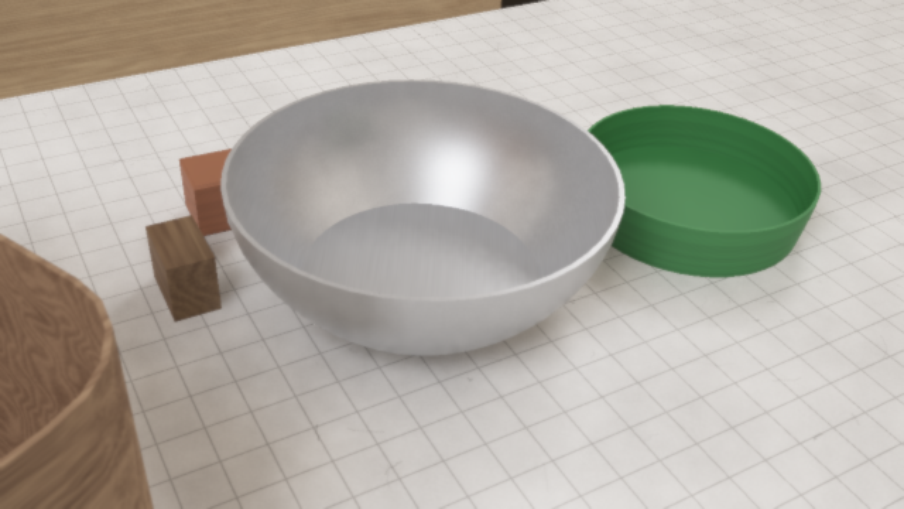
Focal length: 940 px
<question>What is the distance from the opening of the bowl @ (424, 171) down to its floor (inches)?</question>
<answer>2.0</answer>
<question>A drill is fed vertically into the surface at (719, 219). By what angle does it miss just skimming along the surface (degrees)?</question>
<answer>90</answer>
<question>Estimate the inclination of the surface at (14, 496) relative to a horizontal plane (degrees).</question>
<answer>90</answer>
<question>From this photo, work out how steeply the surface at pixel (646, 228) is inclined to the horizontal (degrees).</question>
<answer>84</answer>
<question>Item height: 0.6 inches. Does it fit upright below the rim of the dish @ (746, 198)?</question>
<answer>yes</answer>
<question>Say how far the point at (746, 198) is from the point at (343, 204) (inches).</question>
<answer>8.0</answer>
